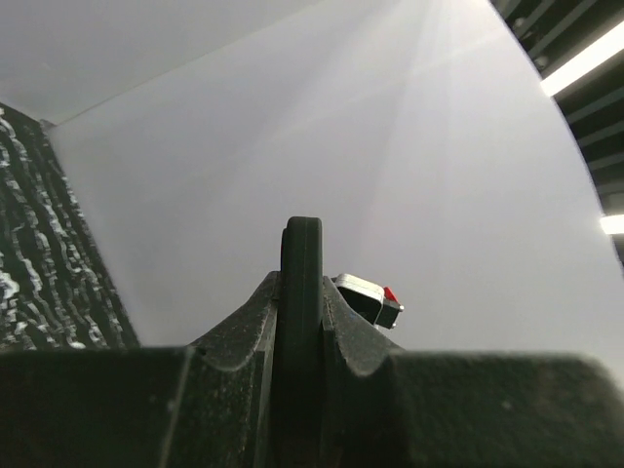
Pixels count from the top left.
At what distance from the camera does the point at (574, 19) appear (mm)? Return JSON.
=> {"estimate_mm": 1727}
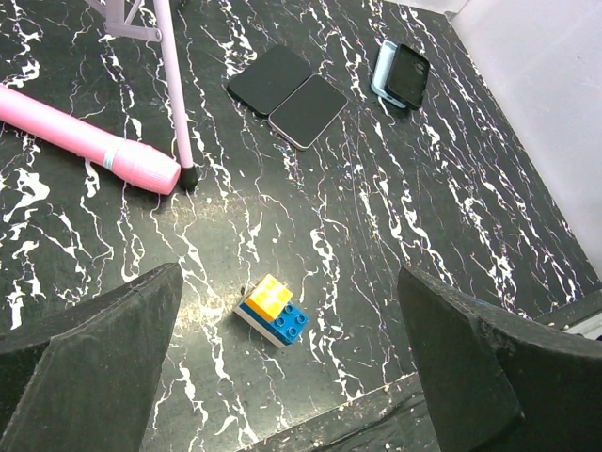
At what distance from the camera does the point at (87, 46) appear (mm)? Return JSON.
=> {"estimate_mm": 450}
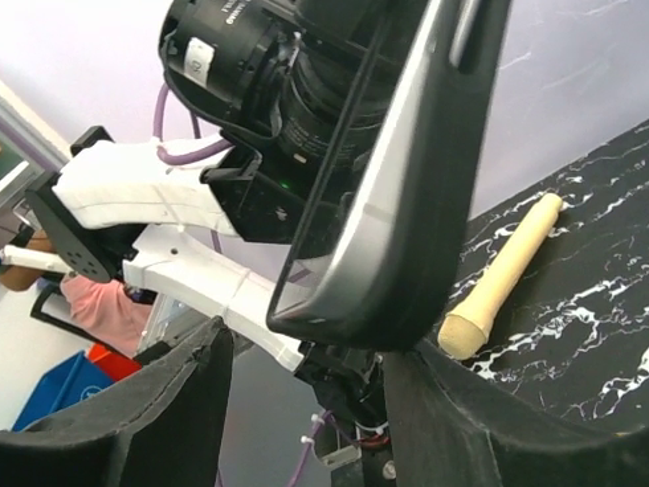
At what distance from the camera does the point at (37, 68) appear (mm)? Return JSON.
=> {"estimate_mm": 663}
